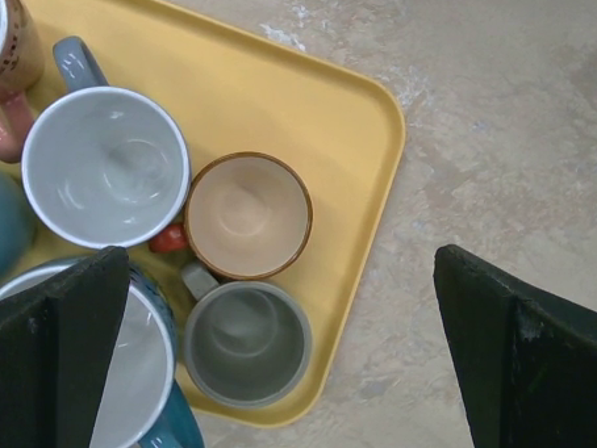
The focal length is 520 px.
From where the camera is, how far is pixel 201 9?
0.299 meters

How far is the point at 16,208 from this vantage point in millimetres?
230

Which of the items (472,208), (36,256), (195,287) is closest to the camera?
(195,287)

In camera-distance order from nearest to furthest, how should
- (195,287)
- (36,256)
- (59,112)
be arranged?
1. (59,112)
2. (195,287)
3. (36,256)

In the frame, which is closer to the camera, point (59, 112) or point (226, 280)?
point (59, 112)

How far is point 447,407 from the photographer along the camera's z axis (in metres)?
0.352

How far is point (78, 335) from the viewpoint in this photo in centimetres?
11.4

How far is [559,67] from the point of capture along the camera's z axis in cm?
34.0

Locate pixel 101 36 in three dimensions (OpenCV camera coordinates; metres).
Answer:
(-0.113, -0.108, 0.288)

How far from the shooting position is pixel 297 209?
0.906ft

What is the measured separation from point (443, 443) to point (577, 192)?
192 millimetres

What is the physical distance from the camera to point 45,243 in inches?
11.48

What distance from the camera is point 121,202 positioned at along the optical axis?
28.5 centimetres

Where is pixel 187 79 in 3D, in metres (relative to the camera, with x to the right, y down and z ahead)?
(-0.066, -0.085, 0.299)

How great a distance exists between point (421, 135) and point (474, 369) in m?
0.228

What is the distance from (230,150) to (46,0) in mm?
134

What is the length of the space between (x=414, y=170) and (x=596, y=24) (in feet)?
0.525

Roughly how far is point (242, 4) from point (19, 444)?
273 mm

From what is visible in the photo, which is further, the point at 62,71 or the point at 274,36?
the point at 274,36

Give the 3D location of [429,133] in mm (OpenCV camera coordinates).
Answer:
(83, -58, 330)

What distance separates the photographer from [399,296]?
338 millimetres

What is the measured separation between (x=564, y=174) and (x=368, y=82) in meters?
0.151
